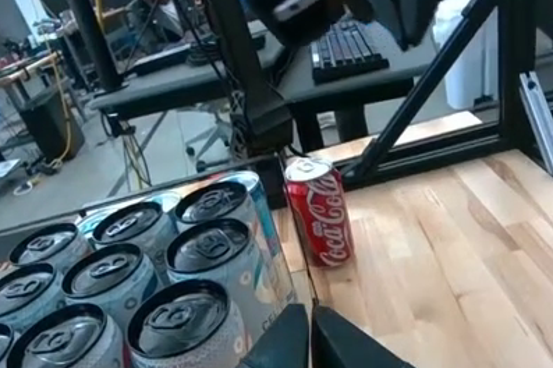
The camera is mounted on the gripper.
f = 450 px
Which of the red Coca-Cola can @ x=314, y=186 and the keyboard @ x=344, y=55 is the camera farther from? Farther: the keyboard
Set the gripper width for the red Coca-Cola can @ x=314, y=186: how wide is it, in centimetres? Probably around 5.9 cm.
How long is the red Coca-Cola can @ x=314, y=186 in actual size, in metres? Maybe 0.128 m.
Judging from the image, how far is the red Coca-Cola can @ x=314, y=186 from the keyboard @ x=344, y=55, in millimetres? approx 603 mm
